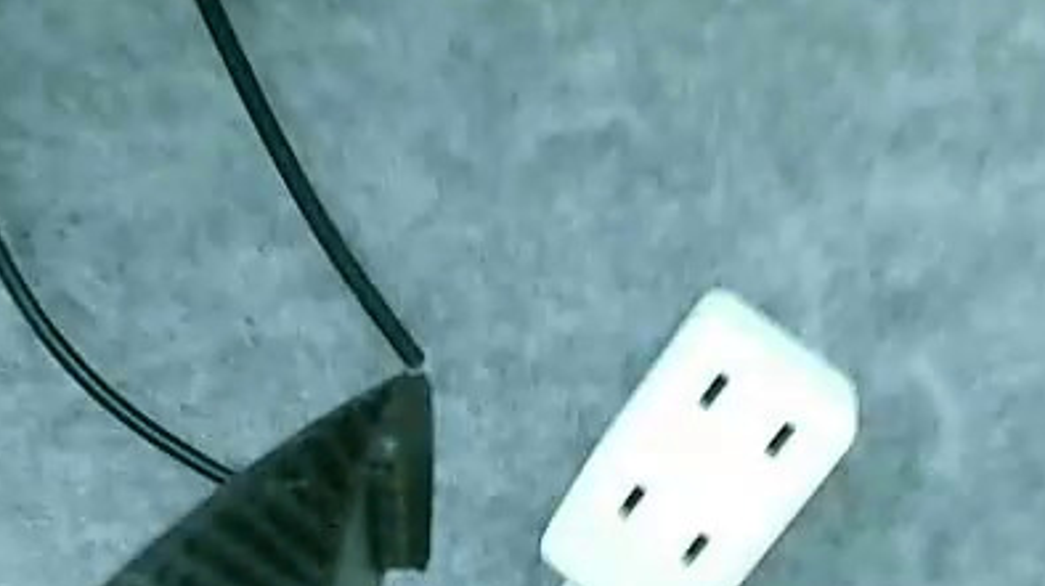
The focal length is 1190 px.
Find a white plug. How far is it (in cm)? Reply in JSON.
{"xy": [736, 425], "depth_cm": 17.7}
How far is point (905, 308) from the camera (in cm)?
19.0
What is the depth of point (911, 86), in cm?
18.3
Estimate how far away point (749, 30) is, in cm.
18.6
